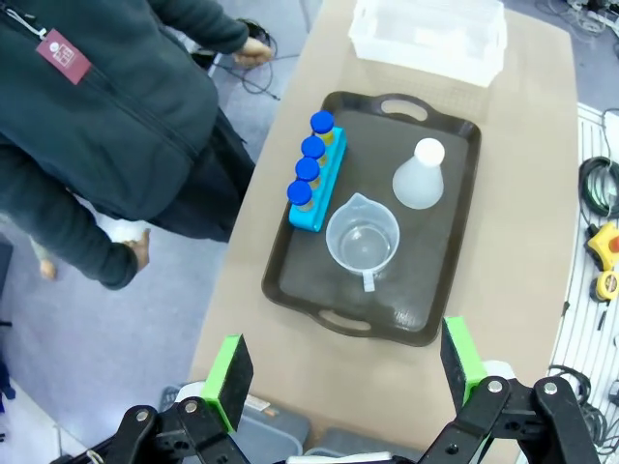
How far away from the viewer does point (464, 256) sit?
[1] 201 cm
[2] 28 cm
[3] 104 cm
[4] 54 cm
[4] 54 cm
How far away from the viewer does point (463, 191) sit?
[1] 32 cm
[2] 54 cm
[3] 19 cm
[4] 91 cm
[2] 54 cm
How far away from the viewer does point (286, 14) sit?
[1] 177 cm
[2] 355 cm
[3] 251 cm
[1] 177 cm
